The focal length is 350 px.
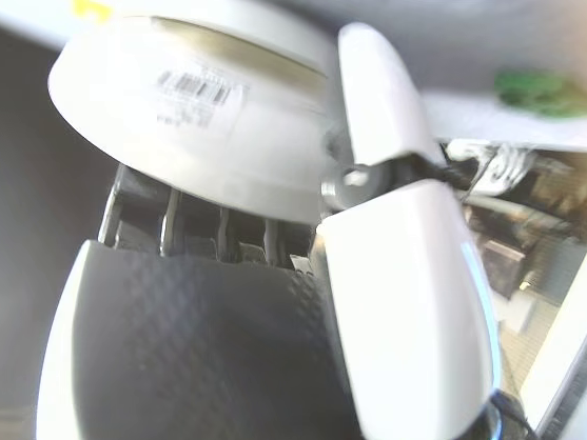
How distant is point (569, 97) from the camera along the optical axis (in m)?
0.185

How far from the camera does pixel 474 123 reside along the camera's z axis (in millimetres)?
319

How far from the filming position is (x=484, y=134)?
0.343 metres

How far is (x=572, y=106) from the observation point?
0.632ft

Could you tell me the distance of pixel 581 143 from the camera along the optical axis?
27.1 cm

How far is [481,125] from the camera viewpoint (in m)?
0.317

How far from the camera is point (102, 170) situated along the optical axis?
915mm
